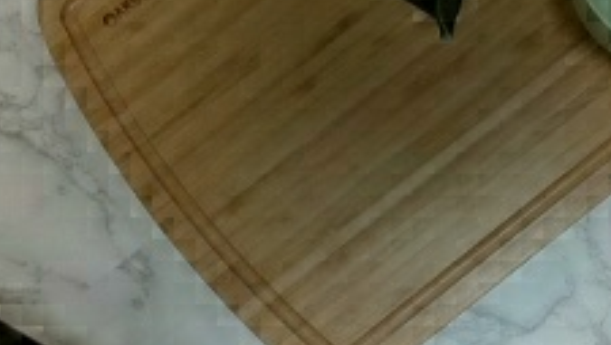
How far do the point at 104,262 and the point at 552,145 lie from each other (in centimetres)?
26.8

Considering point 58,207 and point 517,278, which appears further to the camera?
point 58,207

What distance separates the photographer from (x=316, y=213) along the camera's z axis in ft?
1.557

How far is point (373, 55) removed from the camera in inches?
18.77

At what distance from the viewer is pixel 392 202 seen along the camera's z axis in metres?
0.468

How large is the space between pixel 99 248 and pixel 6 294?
60 mm

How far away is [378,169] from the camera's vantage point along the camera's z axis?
1.544 ft

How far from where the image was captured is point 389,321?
462mm

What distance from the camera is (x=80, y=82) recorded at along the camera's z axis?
1.670 ft

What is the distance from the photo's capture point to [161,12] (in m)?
0.500

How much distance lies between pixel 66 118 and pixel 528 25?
0.902 ft

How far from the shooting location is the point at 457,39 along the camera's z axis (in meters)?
0.468

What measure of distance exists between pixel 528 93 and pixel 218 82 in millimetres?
176

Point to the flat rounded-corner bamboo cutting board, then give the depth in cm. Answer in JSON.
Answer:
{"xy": [370, 142], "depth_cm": 47.3}

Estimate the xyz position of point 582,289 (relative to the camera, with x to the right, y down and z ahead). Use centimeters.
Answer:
(15.7, 6.7, 46.1)

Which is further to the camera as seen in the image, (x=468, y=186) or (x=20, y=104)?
(x=20, y=104)

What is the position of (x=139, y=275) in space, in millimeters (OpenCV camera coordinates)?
(-95, 60, 505)
